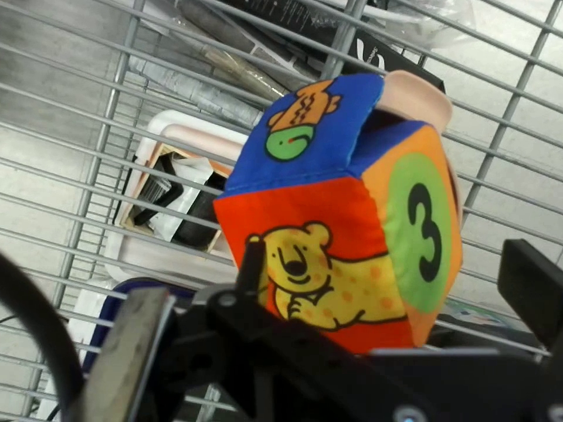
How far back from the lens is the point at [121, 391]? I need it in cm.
8.7
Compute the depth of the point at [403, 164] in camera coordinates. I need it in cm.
16.5
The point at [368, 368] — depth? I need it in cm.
8.2
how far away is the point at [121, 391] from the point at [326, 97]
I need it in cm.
14.6
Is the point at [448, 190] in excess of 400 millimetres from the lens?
No.
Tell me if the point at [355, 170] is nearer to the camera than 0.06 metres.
No.
